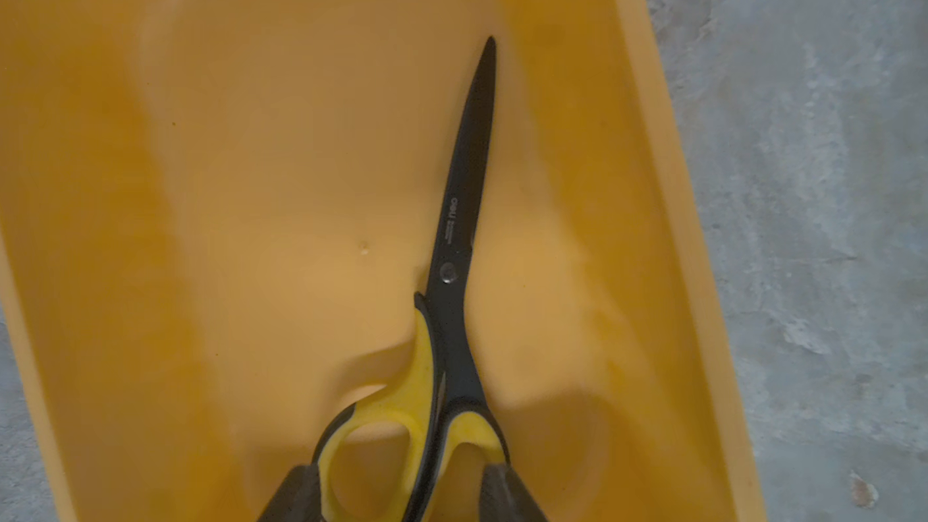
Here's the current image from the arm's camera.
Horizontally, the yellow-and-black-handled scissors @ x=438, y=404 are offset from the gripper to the right.
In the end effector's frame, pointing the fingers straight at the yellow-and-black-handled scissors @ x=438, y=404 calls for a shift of 12 millimetres right and 33 millimetres down.
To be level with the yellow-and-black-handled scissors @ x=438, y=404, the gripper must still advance 50 millimetres.
